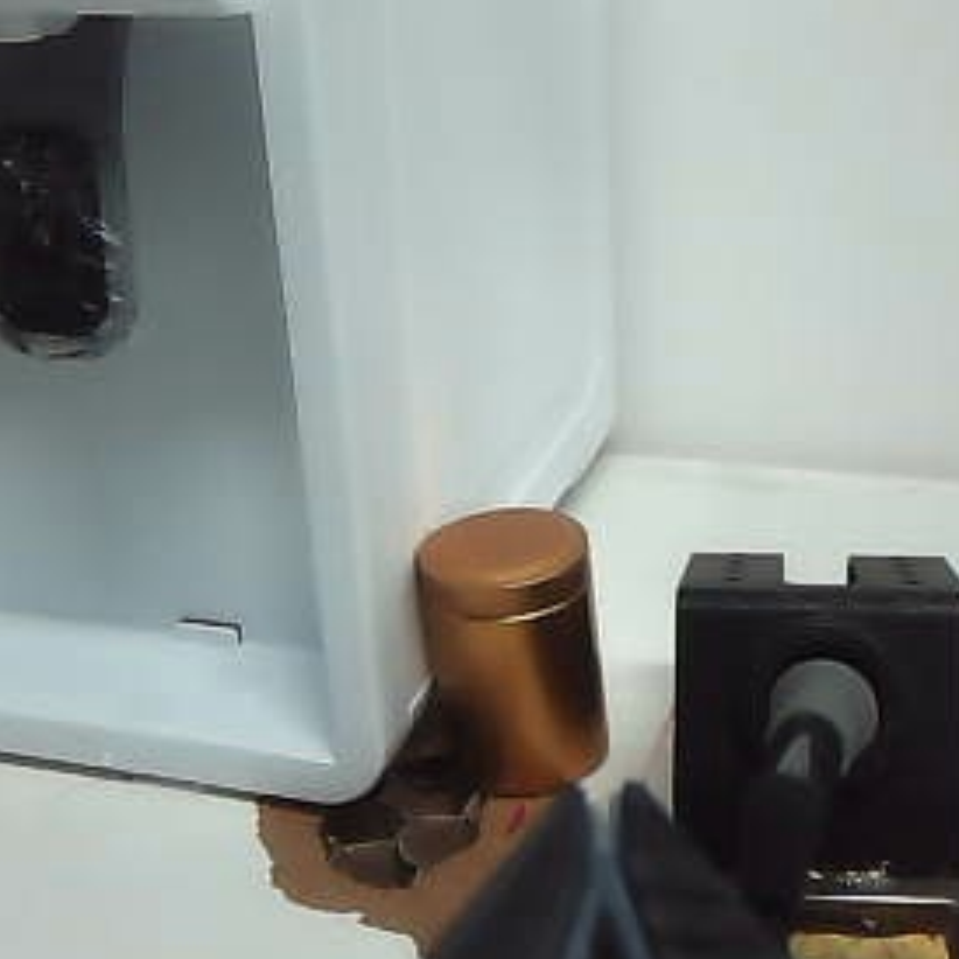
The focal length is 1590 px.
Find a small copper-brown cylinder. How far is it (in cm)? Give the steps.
Location: (502, 572)
Edge pixels: (497, 513), (526, 791)
Apparent size = sqrt((526 - 497)**2 + (791 - 513)**2) = 280 px
True size ~ 7.5 cm
Distance from the camera = focal length * true size / apparent size = 1590 * 7.5 / 280 = 42.6 cm
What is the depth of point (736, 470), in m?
0.61
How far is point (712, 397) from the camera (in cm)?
61.8
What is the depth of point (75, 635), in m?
0.48
